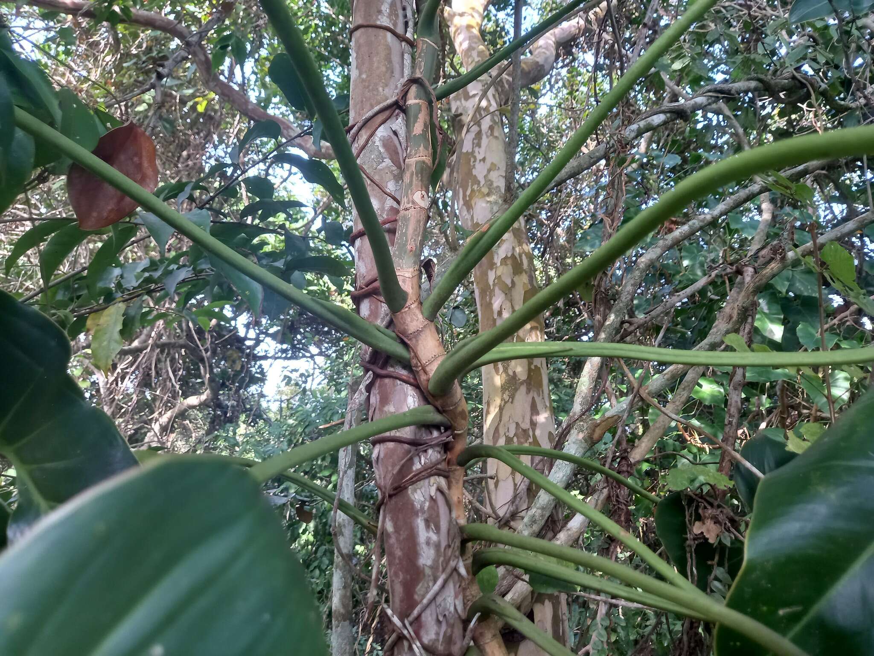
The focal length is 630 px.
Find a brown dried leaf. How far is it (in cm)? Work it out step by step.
Position in the image: (104, 195)
Endpoints: (79, 226), (145, 133)
Span in the image = sqrt((145 - 79)^2 + (226 - 133)^2) = 114 px
Real span ≈ 12.0 cm
Depth = focal length * real span / span in the image = 630 * 12.0 / 114 = 66.3 cm
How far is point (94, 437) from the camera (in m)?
0.41
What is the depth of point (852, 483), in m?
0.38
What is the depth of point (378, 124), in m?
0.69
